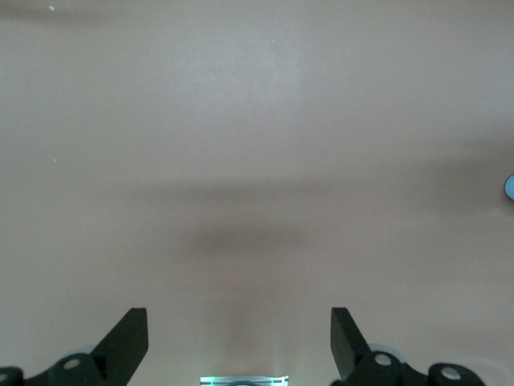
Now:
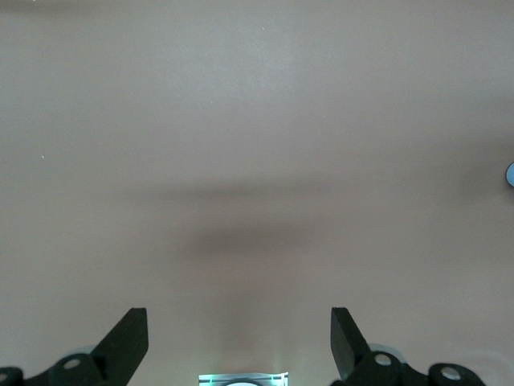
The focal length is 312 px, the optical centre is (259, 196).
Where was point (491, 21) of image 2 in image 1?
[492, 39]
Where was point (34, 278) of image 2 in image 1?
[41, 279]
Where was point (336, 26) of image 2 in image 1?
[344, 40]
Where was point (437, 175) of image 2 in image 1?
[437, 186]
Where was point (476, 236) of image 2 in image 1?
[474, 245]
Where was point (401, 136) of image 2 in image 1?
[404, 147]
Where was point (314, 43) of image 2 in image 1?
[321, 56]
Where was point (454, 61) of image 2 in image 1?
[456, 77]
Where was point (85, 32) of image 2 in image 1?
[100, 41]
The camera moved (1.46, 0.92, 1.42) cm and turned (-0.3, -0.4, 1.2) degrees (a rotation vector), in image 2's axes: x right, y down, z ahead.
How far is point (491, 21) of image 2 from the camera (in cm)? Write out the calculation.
In image 1: (492, 39)
Lens distortion: small
With the camera's turn undone = (492, 39) rotated by (0.3, 0.4, -1.2) degrees = (493, 31)
Disparity in y = 31 - 21 = 10 px
Pixels from centre = 31 - 196 = -165 px
Depth = (focal length * move down - pixels from centre * move ahead) / disparity = (312 * 0.92 - (-165) * 1.42) / 10 = (287.04 - (-234.3)) / 10 = 521.34 / 10 = 52.1 cm
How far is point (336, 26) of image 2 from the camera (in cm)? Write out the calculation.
In image 1: (344, 40)
Lens distortion: small
With the camera's turn undone = (344, 40) rotated by (0.3, 0.4, -1.2) degrees = (343, 36)
Disparity in y = 36 - 26 = 10 px
Pixels from centre = 36 - 196 = -160 px
Depth = (focal length * move down - pixels from centre * move ahead) / disparity = (312 * 0.92 - (-160) * 1.42) / 10 = (287.04 - (-227.2)) / 10 = 514.24 / 10 = 51.4 cm
